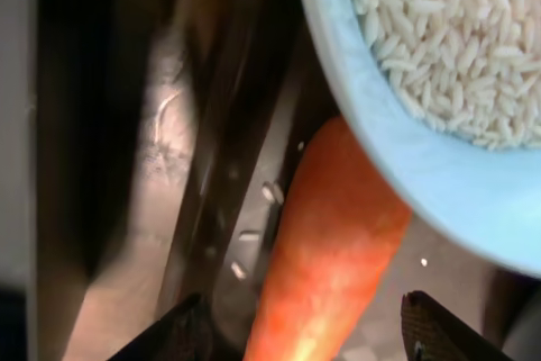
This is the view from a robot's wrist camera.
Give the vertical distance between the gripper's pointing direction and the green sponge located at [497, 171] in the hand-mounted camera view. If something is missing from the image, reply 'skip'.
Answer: skip
